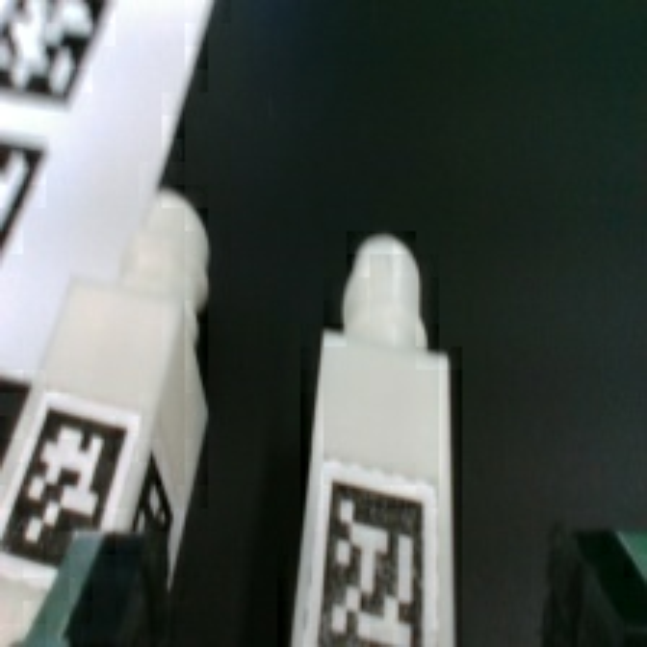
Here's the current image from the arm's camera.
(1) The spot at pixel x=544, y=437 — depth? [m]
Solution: 0.137
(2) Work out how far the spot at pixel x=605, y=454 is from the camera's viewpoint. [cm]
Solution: 13.5
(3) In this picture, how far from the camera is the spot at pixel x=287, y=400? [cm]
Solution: 14.1
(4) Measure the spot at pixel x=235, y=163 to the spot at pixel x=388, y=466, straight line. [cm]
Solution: 11.1
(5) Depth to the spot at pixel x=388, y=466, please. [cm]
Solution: 9.9
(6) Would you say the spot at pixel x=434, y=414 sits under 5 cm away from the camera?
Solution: no
